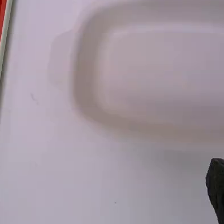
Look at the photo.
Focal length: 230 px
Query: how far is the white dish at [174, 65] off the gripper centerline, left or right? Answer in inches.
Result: My estimate is 3.0 in right.
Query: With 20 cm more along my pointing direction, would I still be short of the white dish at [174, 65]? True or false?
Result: False.
